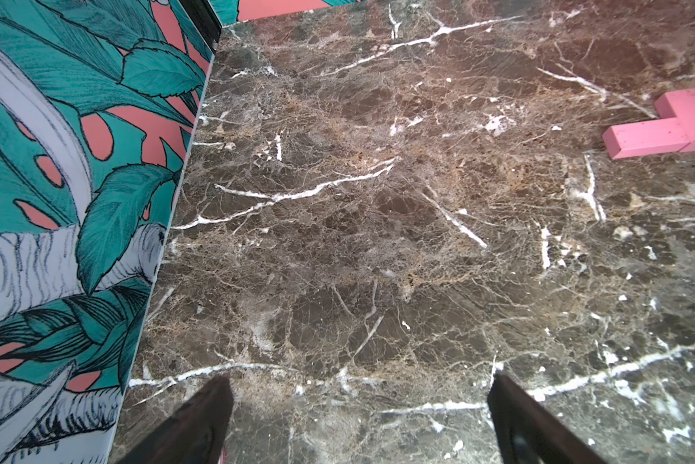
> Compute the x-y correction (end-effector frame, no approach) needed to point the gripper at the pink block located at (638, 139).
280 mm to the right / 46 mm up
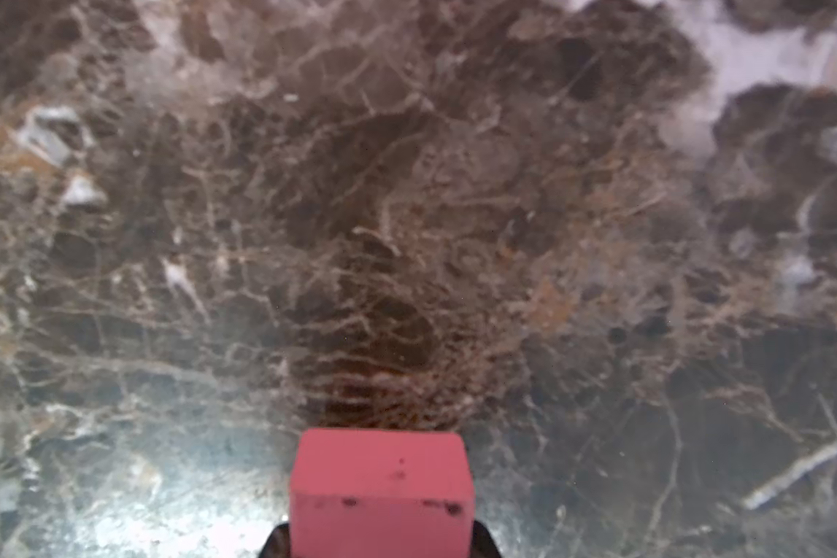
> Compute the x-y correction (end-effector frame, no approach) needed to point the gripper at the pink block located at (380, 488).
1 mm to the right / 25 mm up
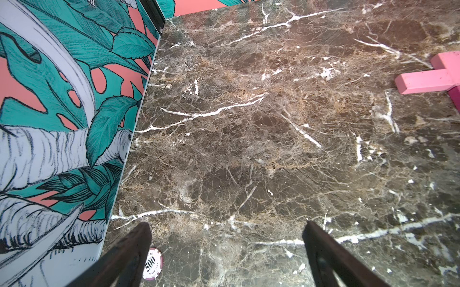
> Compute the x-y correction (end-effector frame, no approach) needed to point the gripper at the poker chip located at (154, 262).
113 mm to the left / 188 mm down
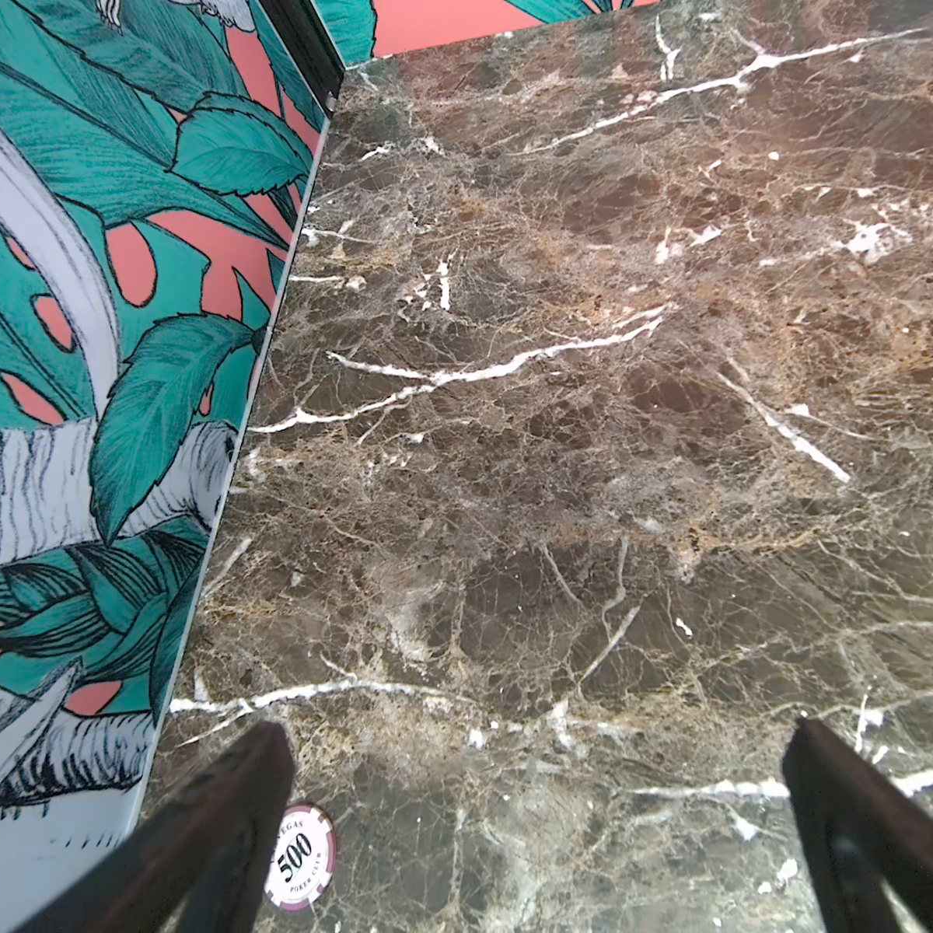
> Compute the x-y correction (end-effector frame, no approach) needed to point the gripper at the poker chip located at (301, 869).
112 mm to the left / 194 mm down
